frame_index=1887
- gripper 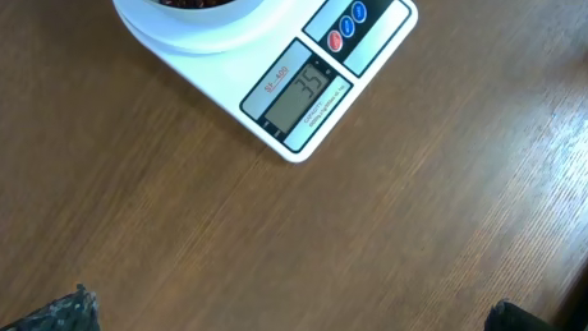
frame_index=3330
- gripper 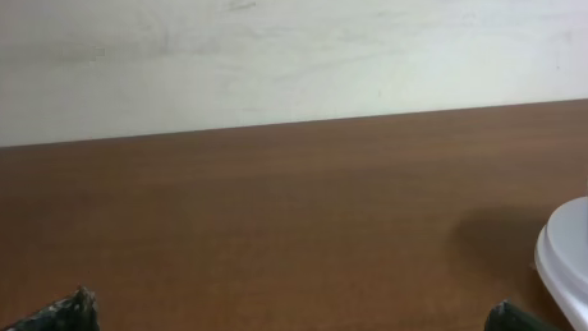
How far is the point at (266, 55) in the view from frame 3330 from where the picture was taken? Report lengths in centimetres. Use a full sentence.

The point at (266, 55) in the view from frame 3330 is at a depth of 58.0 cm.

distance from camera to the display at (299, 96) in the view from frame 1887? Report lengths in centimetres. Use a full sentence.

The photo places the display at (299, 96) in the view from frame 1887 at a depth of 30.4 cm.

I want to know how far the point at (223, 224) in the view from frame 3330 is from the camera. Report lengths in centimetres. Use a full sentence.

The distance from the camera to the point at (223, 224) in the view from frame 3330 comes out to 41.5 cm.

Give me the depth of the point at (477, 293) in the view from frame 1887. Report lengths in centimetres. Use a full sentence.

Measured from the camera, the point at (477, 293) in the view from frame 1887 is 30.4 cm away.

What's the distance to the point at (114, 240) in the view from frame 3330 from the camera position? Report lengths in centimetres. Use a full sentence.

Looking through the camera, the point at (114, 240) in the view from frame 3330 is about 40.5 cm away.

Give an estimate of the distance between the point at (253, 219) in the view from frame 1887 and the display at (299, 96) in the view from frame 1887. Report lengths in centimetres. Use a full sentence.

The distance of the point at (253, 219) in the view from frame 1887 from the display at (299, 96) in the view from frame 1887 is about 9.7 cm.

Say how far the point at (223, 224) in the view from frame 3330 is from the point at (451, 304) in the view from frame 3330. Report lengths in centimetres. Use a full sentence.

The segment joining the point at (223, 224) in the view from frame 3330 and the point at (451, 304) in the view from frame 3330 has a length of 22.3 cm.

